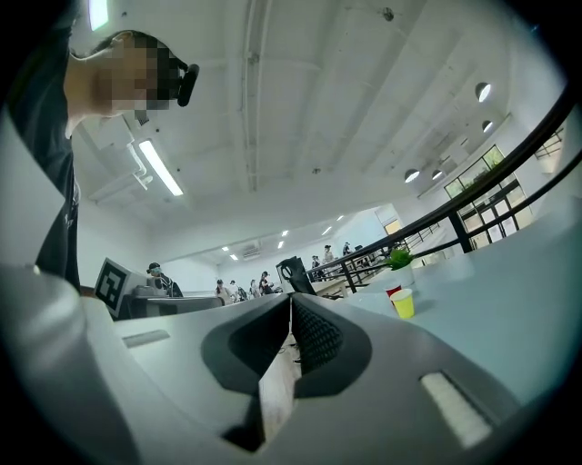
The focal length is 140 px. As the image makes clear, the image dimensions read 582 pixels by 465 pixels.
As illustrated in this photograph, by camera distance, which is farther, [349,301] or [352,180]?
[352,180]

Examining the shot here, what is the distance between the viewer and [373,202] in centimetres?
440.3

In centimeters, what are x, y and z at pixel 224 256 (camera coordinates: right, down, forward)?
(-282.4, 117.8, 530.1)

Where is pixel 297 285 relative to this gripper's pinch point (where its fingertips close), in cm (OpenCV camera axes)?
(5.0, 38.7, 89.6)

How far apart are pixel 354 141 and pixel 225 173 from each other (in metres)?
3.443

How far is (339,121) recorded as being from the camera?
2.579 meters

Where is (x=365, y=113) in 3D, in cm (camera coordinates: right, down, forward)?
(169.3, -268.4, 240.5)

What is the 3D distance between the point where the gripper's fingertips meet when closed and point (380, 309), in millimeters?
594

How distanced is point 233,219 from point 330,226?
394.0 centimetres

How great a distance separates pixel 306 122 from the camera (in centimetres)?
240.3

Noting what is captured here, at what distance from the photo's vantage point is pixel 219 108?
1.553 m

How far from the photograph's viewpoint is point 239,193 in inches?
137.06

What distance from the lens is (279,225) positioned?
3.536 metres

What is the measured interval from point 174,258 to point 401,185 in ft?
27.671

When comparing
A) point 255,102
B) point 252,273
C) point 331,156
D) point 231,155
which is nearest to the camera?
point 255,102

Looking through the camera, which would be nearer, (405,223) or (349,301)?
(349,301)

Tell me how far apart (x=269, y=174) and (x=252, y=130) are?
142.6 centimetres

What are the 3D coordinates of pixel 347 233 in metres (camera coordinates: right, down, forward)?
(2.378, 0.239, 5.626)

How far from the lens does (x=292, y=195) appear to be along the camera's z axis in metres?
3.806

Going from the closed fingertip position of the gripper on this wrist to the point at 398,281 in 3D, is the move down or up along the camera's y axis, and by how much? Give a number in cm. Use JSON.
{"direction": "down", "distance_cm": 20.8}

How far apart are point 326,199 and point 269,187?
1.697 m

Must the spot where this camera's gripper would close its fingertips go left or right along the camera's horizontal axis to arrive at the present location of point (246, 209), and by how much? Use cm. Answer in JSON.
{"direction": "left", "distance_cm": 116.2}

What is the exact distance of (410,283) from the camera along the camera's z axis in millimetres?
515

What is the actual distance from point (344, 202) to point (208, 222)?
3918mm

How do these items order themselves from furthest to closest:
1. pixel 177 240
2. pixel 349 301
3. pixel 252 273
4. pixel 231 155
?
1. pixel 252 273
2. pixel 177 240
3. pixel 231 155
4. pixel 349 301

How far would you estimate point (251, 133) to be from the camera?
217.3cm

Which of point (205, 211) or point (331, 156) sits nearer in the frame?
point (205, 211)
